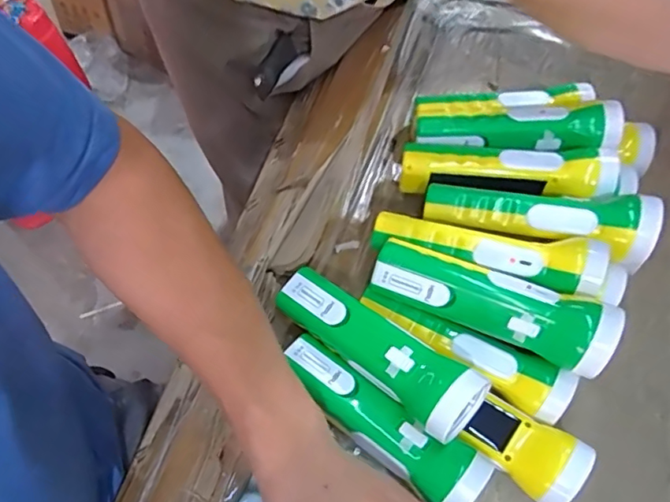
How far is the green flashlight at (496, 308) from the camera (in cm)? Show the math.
Endpoints: (372, 270), (618, 345)
Physical span: about 18.7 cm
Span in the image = sqrt((618 - 372)^2 + (345 - 270)^2) = 257 px
Focal length: about 530 px
Depth = focal length * physical span / span in the image = 530 * 18.7 / 257 = 38.6 cm
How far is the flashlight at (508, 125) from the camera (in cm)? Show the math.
Endpoints: (414, 129), (624, 124)
Physical span: about 18.2 cm
Span in the image = sqrt((624 - 414)^2 + (129 - 124)^2) = 210 px
Depth = focal length * physical span / span in the image = 530 * 18.2 / 210 = 45.9 cm
